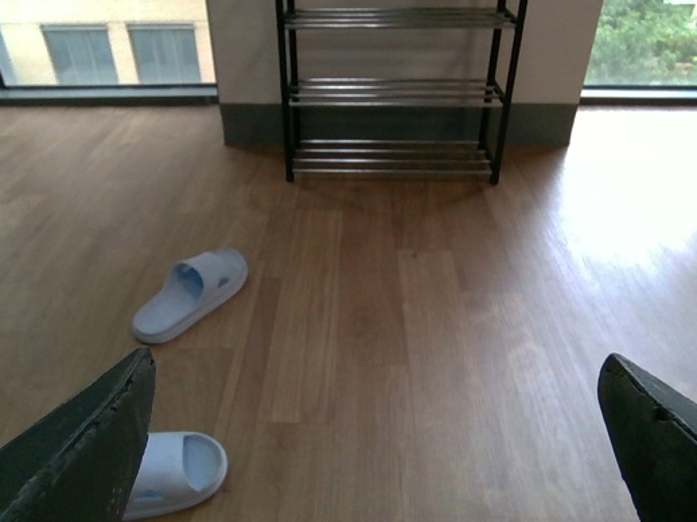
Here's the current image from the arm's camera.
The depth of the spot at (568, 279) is 97.6 centimetres.
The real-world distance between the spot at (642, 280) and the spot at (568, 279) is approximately 13.2 centimetres.
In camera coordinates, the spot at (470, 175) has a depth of 134.3 centimetres.
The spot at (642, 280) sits 97.4 centimetres from the camera.
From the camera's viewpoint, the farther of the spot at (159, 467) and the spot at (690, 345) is the spot at (690, 345).
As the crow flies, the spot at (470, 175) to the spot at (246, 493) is 96.0 centimetres.
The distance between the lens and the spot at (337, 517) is 61.0 centimetres.
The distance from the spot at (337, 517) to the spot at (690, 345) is 60.7 centimetres.
